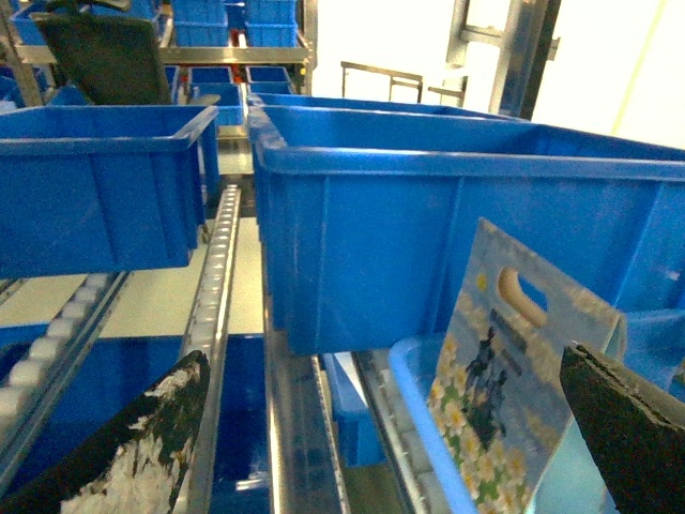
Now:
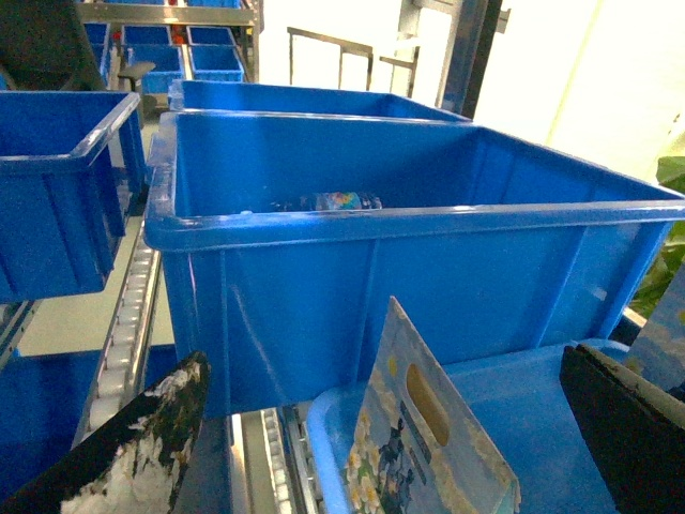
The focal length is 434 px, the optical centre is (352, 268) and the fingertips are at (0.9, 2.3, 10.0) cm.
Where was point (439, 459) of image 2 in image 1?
[537, 341]
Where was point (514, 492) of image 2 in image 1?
[621, 332]
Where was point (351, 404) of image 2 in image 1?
[428, 352]
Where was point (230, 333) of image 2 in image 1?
[327, 260]
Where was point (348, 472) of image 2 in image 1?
[431, 405]
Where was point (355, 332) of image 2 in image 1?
[436, 279]
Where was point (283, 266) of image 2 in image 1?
[376, 196]
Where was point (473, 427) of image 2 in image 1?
[575, 290]
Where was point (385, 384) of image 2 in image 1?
[474, 303]
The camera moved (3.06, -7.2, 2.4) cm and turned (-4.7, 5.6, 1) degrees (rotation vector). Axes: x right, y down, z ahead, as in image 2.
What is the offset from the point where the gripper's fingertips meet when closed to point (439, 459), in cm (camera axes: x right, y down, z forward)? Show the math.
Match in image 1: (537, 341)
Lens distortion: small
Corrected for the turn = (537, 341) rotated by (4.7, -5.6, -1) degrees = (488, 300)
Disparity in y = 300 - 459 = -159 px
Pixels from centre = 300 - 268 = 32 px
Depth = (focal length * move down - pixels from centre * move ahead) / disparity = (434 * (-7.2) - 32 * 2.4) / (-159) = (-3124.8 - 76.8) / (-159) = -3201.6 / (-159) = 20.1 cm
Right of the camera = (x - centre x) * depth / focal length = (439 - 352) * 20.1 / 434 = 4.0 cm
Down from the camera = (y - centre y) * depth / focal length = (459 - 268) * 20.1 / 434 = 8.8 cm
Offset = (right, down, depth) - fingertips = (4.0, 8.8, 20.1) - (0.9, 2.3, 10.0) = (3.1, 6.5, 10.1) cm
Between the fingers? no
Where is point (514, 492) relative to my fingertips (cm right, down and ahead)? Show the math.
Match in image 1: (621, 332)
Lens distortion: small
Corrected for the turn = (621, 332) rotated by (4.7, -5.6, -1) degrees = (564, 290)
Disparity in y = 290 - 492 = -202 px
Pixels from centre = 290 - 268 = 22 px
Depth = (focal length * move down - pixels from centre * move ahead) / disparity = (434 * (-7.2) - 22 * 2.4) / (-202) = (-3124.8 - 52.8) / (-202) = -3177.6 / (-202) = 15.7 cm
Right of the camera = (x - centre x) * depth / focal length = (514 - 352) * 15.7 / 434 = 5.9 cm
Down from the camera = (y - centre y) * depth / focal length = (492 - 268) * 15.7 / 434 = 8.1 cm
Offset = (right, down, depth) - fingertips = (5.9, 8.1, 15.7) - (0.9, 2.3, 10.0) = (5.0, 5.8, 5.7) cm
Between the fingers? no
